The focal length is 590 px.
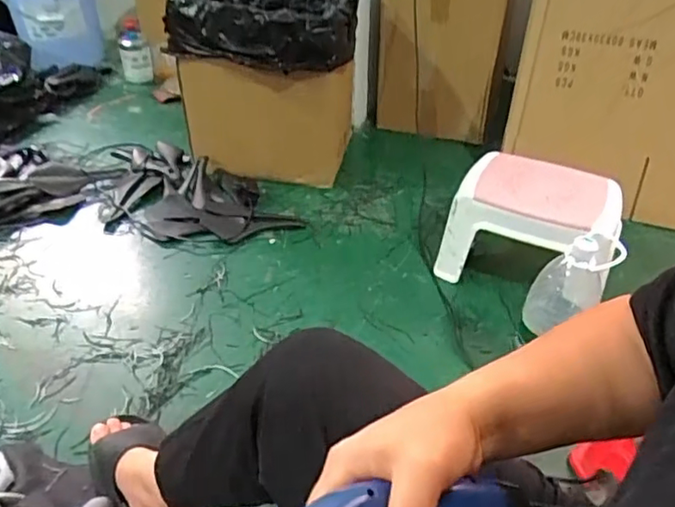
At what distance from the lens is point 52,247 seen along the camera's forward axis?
1280 mm

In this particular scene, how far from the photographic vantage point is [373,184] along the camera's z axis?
1.491m

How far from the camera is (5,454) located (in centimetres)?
85.3

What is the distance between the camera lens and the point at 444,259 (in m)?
1.195

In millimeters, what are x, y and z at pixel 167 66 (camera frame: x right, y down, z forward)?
(-532, -584, 1855)

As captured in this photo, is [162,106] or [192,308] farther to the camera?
[162,106]

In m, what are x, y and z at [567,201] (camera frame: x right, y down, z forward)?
(0.421, -0.095, 1.081)

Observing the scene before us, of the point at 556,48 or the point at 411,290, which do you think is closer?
the point at 411,290

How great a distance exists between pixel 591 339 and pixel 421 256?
35.71 inches

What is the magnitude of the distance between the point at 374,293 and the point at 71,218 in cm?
71.4

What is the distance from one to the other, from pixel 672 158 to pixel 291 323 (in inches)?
36.00

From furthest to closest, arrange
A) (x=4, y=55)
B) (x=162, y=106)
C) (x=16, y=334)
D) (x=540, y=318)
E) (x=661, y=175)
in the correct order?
(x=162, y=106), (x=4, y=55), (x=661, y=175), (x=16, y=334), (x=540, y=318)

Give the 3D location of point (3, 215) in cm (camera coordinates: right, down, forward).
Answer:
(-73.0, -8.3, 129.5)

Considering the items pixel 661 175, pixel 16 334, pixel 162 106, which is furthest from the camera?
pixel 162 106

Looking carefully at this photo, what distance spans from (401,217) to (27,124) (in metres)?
1.064

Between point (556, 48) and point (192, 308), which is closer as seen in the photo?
point (192, 308)

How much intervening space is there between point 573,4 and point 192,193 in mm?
977

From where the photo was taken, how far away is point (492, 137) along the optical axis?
171.4 centimetres

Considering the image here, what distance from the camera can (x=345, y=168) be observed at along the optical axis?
1.537 meters

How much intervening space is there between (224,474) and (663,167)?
3.875 ft

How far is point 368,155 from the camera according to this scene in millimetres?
1586

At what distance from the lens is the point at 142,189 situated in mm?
1417

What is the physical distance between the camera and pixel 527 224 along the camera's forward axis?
3.518ft
